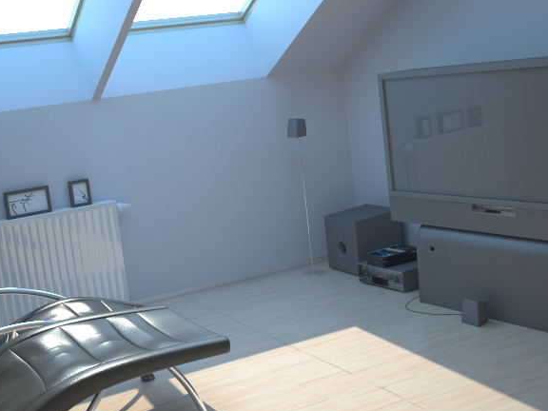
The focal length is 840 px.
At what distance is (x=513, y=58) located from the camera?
5165 mm

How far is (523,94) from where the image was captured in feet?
14.9

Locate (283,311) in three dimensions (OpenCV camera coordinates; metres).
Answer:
(0.05, 0.69, 5.52)

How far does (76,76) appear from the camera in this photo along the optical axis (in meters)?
5.74

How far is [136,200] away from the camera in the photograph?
5.94m

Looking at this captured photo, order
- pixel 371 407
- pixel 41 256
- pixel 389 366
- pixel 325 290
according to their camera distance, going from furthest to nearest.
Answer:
pixel 325 290 > pixel 41 256 > pixel 389 366 > pixel 371 407

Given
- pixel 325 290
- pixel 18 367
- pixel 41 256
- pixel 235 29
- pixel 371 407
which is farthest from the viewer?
pixel 235 29

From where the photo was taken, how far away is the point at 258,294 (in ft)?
19.7

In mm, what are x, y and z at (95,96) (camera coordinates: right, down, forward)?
(-1222, -747, 5689)

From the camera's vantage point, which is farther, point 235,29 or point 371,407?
point 235,29

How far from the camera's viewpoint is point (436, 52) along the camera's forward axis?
5.74m

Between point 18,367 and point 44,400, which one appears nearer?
point 44,400

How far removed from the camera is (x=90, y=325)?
3138 millimetres

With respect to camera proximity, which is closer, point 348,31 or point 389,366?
point 389,366

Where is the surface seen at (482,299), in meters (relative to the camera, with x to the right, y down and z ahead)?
(1.19, 0.54, 5.00)

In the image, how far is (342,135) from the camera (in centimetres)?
676

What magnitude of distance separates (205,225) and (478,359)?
2480 millimetres

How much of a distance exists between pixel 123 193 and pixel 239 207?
0.93 metres

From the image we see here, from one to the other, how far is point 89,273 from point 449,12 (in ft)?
9.66

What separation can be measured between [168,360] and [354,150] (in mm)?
4250

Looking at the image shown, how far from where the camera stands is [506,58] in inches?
205

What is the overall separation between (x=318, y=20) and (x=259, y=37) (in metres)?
0.70

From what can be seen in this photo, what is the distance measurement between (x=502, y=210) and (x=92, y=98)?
9.08 feet
